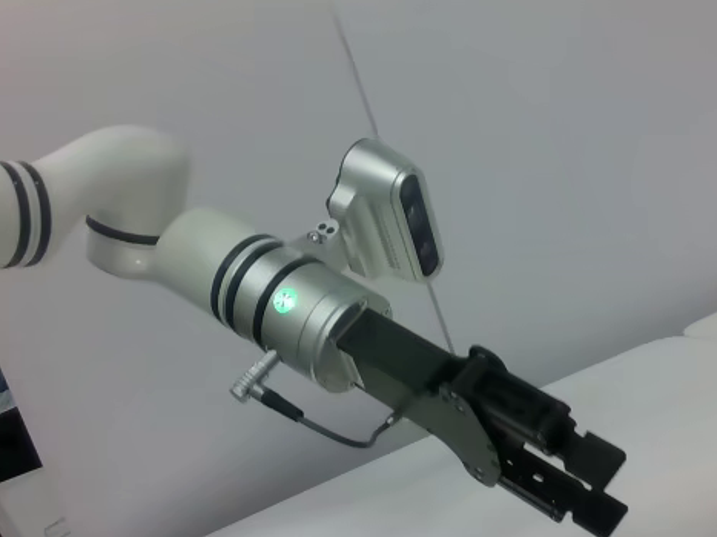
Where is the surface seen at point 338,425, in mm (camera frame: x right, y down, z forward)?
(-20, 156, 913)

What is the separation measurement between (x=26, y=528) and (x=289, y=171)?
4.029 feet

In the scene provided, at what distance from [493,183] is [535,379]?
0.206 metres

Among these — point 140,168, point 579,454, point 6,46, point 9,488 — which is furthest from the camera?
point 9,488

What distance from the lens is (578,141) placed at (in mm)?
946

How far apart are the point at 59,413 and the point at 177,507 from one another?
0.137 metres

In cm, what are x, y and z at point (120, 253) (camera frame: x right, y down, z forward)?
(-14.0, -0.8, 55.0)

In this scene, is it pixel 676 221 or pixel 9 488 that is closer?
pixel 676 221

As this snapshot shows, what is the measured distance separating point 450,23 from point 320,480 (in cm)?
46.2

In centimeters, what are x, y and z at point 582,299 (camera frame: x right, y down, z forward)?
(23.0, 3.2, 95.6)

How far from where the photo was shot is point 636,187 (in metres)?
0.959

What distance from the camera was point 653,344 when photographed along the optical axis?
890 mm

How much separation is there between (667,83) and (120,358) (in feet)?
1.979

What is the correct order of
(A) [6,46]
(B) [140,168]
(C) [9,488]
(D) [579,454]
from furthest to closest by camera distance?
(C) [9,488]
(A) [6,46]
(B) [140,168]
(D) [579,454]

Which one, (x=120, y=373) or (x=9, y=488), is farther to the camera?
(x=9, y=488)

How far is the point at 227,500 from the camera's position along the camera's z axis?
867 millimetres

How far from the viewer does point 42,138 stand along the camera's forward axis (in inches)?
32.94

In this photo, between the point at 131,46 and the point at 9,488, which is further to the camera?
the point at 9,488

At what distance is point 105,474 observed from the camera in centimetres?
83.9

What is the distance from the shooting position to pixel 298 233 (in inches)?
35.38

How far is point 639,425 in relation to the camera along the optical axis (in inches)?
27.44

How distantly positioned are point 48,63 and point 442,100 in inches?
14.39

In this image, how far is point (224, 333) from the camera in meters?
0.878
